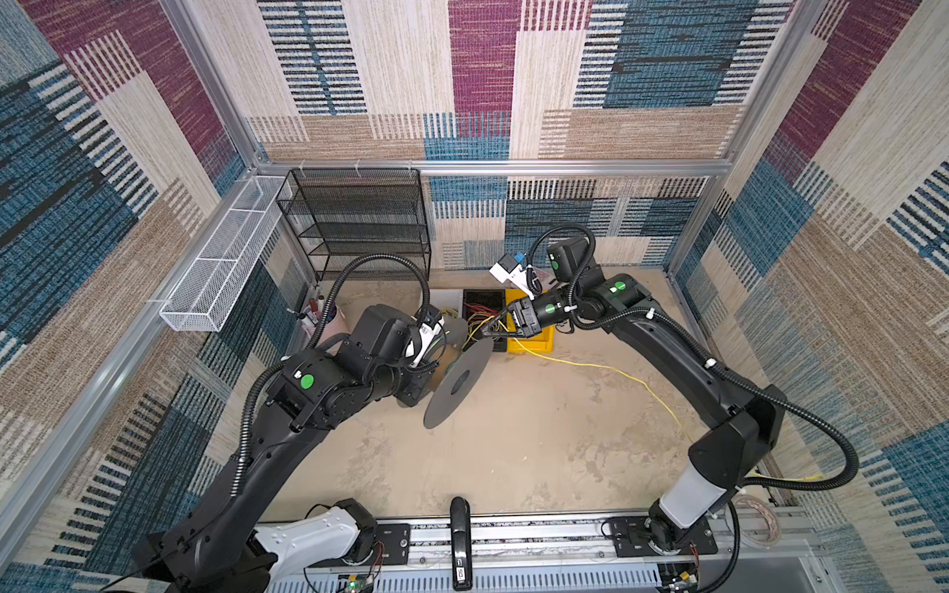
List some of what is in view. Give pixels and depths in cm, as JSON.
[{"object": "white wire mesh basket", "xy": [206, 295], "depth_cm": 71.8}, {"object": "black mesh shelf rack", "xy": [334, 212], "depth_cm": 108.5}]
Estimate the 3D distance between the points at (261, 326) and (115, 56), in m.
0.583
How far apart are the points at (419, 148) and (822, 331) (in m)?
0.963
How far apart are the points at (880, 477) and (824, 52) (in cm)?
78.4
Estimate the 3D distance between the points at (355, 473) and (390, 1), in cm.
96.5
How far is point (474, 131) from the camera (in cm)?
92.4
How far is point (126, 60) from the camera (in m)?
0.615
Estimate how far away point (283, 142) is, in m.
0.920
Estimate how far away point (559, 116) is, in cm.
89.7
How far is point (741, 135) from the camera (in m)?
0.919
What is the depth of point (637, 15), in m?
0.744
